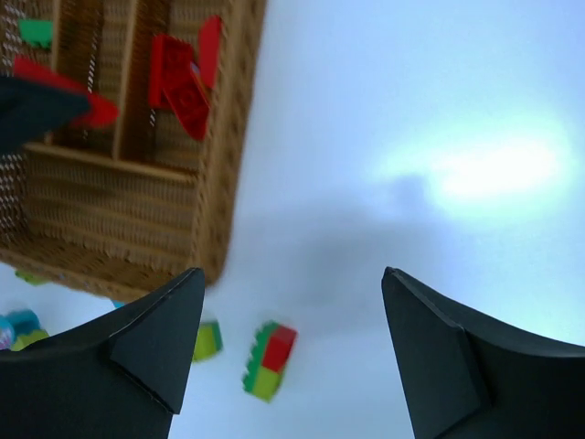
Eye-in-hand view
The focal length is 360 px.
1. Moving the red lego at column 281, row 342 only sideways to close the gap with the green lego at column 35, row 32, does it go right or left?
left
2. Suppose a sheet of paper hides the photo's right half. Would most of the wicker tray at column 111, row 210 be hidden?
no
3. Which way in the image should the green lego at column 35, row 32 be dragged so it ends up nearer the red lego at column 281, row 342, left or right?
right
